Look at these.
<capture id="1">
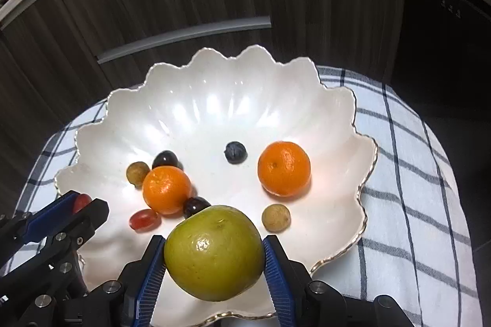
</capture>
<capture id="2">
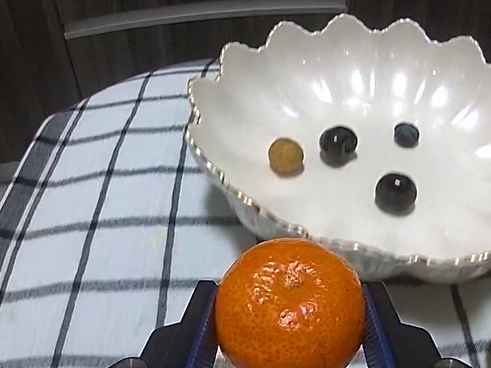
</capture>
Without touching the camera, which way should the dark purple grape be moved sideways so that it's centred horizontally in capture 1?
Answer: right
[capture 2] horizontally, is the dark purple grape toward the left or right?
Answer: right
